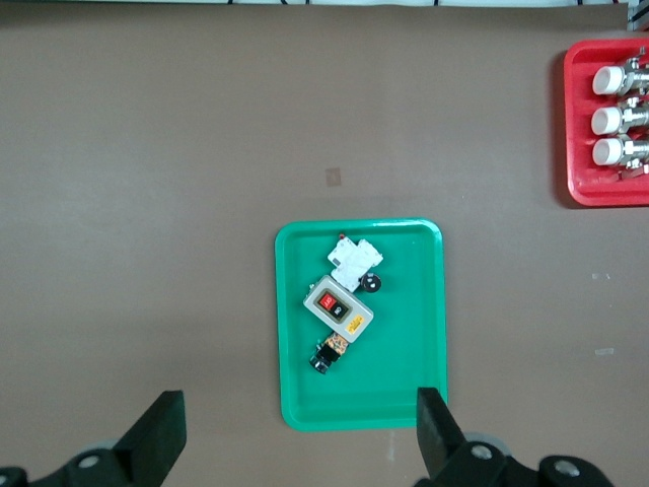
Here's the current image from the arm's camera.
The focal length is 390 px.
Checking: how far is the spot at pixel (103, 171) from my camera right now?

roughly 0.634 meters

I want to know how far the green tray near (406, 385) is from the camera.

roughly 0.644 meters

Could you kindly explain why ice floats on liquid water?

Ice floats because water expands as it freezes, making ice less dense than liquid water.

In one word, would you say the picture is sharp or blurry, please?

Sharp

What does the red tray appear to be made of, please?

It looks like plastic.

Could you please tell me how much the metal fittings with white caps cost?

I'm sorry, but the price of those fittings can't be told from a photo.

